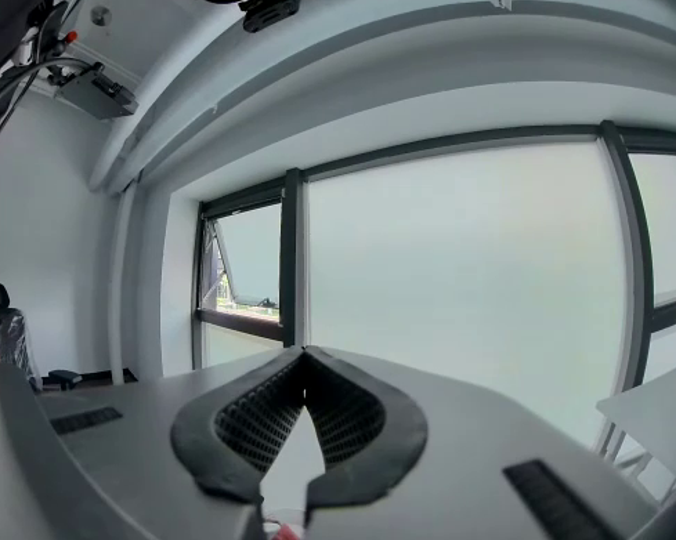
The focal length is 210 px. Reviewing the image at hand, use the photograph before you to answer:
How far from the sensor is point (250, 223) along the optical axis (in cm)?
120.0

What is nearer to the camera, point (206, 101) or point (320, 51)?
point (320, 51)

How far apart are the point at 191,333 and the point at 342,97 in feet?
5.612

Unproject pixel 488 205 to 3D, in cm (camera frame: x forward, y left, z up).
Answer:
(70.2, -57.8, 22.5)

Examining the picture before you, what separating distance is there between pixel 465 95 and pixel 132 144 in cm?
172.8

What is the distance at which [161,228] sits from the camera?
1.079m

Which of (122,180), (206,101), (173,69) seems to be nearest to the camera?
(173,69)

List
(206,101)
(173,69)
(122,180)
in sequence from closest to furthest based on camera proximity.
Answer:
1. (173,69)
2. (206,101)
3. (122,180)

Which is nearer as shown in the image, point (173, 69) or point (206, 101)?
point (173, 69)

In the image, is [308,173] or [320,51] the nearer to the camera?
[320,51]

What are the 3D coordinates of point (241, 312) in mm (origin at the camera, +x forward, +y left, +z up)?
(1213, 592, -281)

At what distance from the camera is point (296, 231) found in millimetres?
938

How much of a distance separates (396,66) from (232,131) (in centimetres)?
75.8

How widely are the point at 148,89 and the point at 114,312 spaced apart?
173.8 centimetres

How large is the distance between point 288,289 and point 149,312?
1172mm

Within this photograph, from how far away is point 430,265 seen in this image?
0.800 metres

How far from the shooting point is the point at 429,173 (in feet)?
2.541

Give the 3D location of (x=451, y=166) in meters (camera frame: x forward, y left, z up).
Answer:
(0.739, -0.465, 0.395)

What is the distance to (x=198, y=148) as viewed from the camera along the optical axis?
0.918m

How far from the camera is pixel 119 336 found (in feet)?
3.930

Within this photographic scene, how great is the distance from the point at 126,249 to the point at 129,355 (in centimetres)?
101.2

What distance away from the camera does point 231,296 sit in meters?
1.337

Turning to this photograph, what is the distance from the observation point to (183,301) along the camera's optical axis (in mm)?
1249
